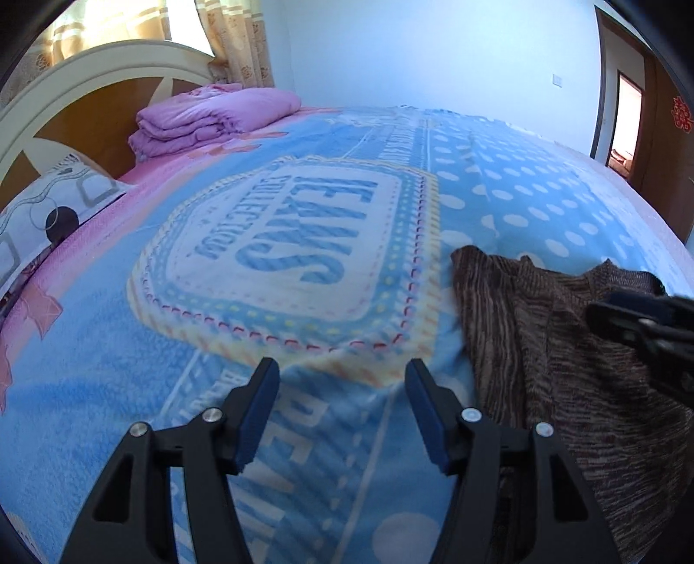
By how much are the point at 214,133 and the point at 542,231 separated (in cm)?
78.1

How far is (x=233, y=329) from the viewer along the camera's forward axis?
0.158 meters

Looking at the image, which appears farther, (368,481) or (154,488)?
(368,481)

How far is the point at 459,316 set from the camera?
0.496 feet

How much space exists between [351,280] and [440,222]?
0.371ft

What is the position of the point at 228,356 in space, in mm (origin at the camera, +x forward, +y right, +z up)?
(144, -65, -35)

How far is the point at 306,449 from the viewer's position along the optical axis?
4.16 inches

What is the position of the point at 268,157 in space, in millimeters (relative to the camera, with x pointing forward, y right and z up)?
(398, -121, 236)

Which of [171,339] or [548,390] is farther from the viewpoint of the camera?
[171,339]

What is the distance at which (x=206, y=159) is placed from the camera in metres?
0.443

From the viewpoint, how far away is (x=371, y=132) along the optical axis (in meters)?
0.485

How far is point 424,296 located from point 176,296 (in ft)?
0.610

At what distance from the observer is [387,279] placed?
0.182 metres

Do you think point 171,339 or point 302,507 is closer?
point 302,507

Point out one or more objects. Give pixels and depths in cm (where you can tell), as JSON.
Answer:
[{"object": "brown knitted garment", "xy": [564, 347], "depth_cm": 12.4}, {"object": "headboard", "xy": [87, 78]}, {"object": "printed lettering panel", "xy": [295, 252], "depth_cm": 21.1}, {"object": "patterned pillow", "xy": [48, 208]}, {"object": "folded pink quilt", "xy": [208, 122], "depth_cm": 56.8}, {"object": "blue dotted blanket", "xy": [217, 391], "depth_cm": 12.7}]

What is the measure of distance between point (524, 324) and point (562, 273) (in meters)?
0.101

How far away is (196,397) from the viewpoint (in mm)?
124

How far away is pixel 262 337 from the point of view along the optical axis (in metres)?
0.153
